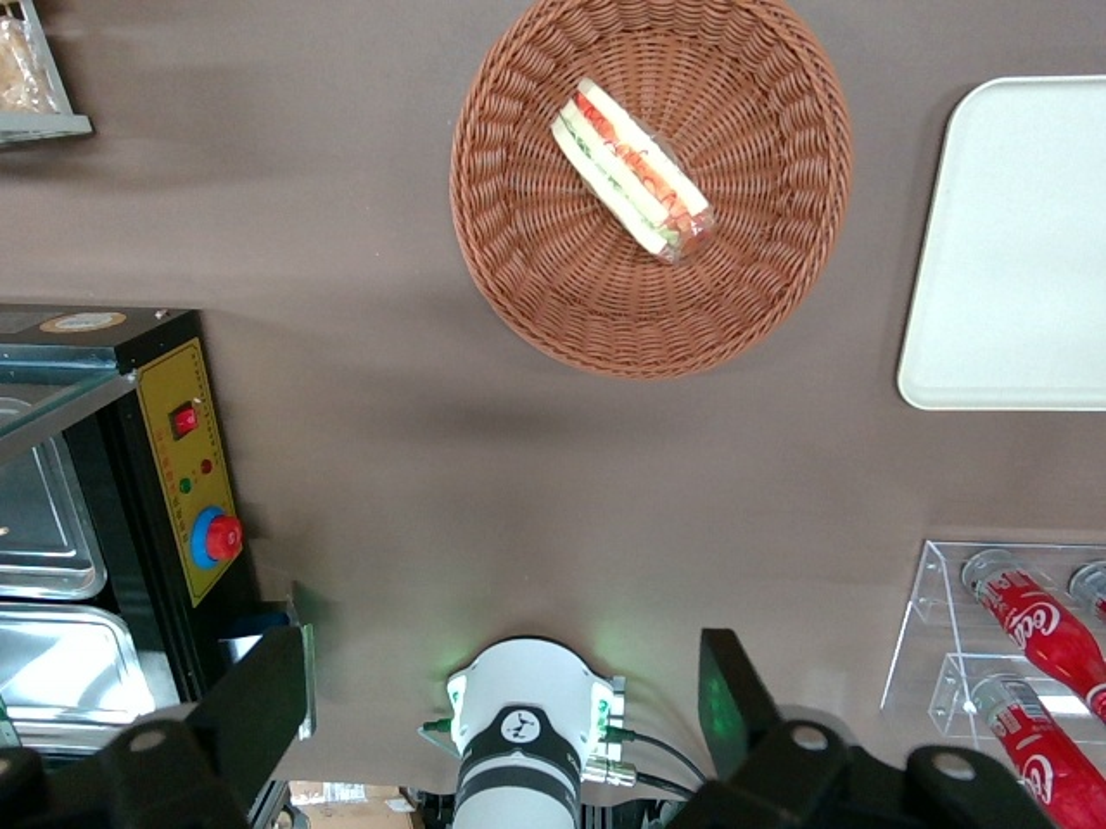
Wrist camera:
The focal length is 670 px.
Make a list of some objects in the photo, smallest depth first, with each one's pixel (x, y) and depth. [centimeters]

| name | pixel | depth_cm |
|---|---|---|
| wrapped sandwich | [622, 164] | 45.3 |
| red soda bottle | [1068, 786] | 50.0 |
| round wicker basket | [747, 99] | 50.1 |
| red soda bottle | [1044, 631] | 55.9 |
| white rectangular tray | [1008, 311] | 56.6 |
| silver metal tray | [49, 550] | 57.2 |
| silver metal tray | [71, 676] | 63.1 |
| clear acrylic rack | [949, 643] | 71.3 |

